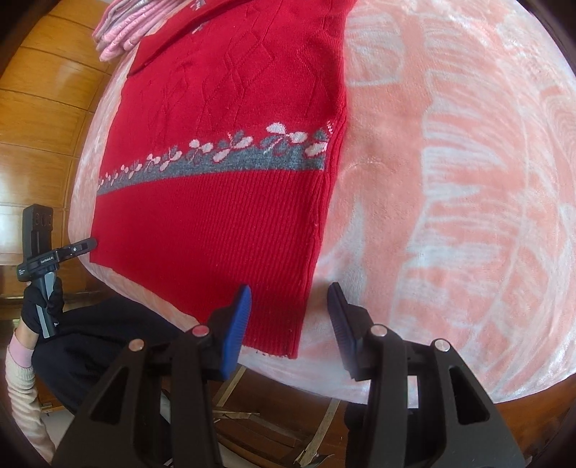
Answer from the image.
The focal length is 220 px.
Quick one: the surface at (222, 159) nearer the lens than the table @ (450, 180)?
no
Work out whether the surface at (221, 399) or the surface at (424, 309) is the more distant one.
The surface at (221, 399) lies farther out.
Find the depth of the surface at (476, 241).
The camera is 84 mm from the surface at (476, 241).
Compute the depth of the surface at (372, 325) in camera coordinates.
About 81 mm.
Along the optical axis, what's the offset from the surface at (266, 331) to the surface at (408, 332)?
My estimate is -27 mm.
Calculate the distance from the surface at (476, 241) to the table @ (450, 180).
Approximately 35 mm.
